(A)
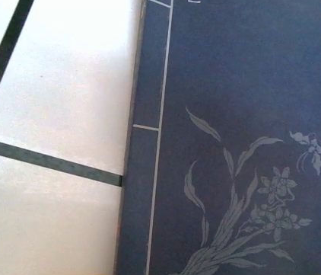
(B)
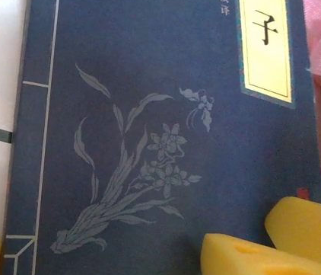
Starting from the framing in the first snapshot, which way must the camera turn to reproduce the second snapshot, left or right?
Right.
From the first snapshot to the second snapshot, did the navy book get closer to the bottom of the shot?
No.
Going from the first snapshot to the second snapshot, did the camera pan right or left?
Right.
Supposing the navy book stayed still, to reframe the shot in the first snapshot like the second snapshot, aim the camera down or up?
Down.
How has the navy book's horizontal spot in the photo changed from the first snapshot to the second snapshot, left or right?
Left.
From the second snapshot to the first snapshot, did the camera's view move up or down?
Up.
